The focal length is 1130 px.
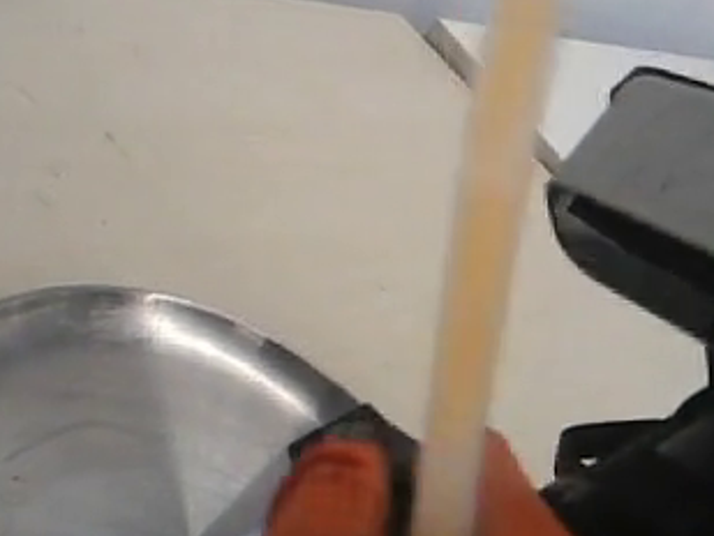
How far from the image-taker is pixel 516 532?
0.306 feet

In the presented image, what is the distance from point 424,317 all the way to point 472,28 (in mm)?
469

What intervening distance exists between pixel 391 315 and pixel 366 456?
560mm

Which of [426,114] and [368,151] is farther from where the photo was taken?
[426,114]

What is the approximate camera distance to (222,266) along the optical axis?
61.3cm

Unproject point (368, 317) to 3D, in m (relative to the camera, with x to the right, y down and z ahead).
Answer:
(0.007, 0.028, 0.653)

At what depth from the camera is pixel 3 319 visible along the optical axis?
48.2 centimetres

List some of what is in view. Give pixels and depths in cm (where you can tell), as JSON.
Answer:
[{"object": "silver plate", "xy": [68, 488], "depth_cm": 45.7}, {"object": "stick", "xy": [504, 116]}]

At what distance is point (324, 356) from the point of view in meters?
0.60

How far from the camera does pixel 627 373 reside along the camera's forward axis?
778mm

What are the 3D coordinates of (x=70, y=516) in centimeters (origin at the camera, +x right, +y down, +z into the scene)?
(-10.9, 9.4, 44.8)

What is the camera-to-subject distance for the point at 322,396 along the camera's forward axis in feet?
1.84

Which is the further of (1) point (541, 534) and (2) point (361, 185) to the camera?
(2) point (361, 185)

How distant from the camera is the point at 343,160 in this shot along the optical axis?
0.77 m

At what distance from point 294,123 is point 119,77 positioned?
0.430 ft

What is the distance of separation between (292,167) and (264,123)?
0.134ft

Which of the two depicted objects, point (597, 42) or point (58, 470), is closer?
point (58, 470)

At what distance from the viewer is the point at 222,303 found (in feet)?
1.94
